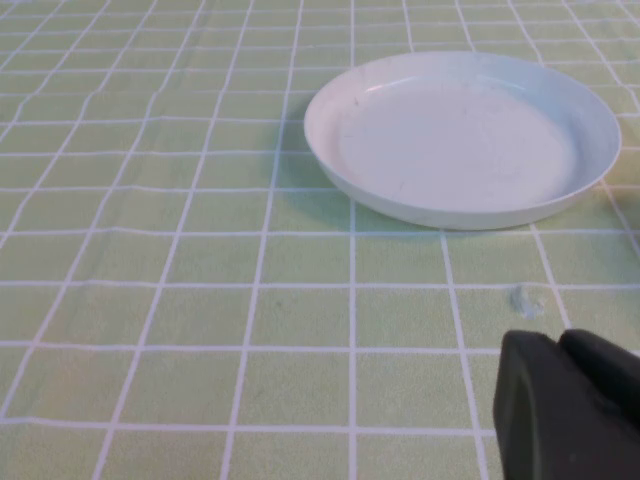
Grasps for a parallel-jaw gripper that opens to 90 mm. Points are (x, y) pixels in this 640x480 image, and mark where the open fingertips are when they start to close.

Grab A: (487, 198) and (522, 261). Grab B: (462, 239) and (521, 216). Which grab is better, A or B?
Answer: A

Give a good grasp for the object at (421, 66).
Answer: [[555, 172], [628, 208]]

